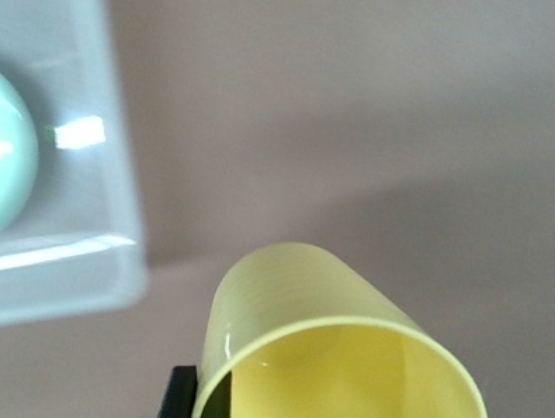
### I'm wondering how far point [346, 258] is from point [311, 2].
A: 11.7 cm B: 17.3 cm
B

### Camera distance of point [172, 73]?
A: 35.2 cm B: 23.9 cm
A

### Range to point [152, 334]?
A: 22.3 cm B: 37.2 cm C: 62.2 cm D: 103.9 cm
B

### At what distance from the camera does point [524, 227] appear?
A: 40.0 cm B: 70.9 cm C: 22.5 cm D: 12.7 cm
A

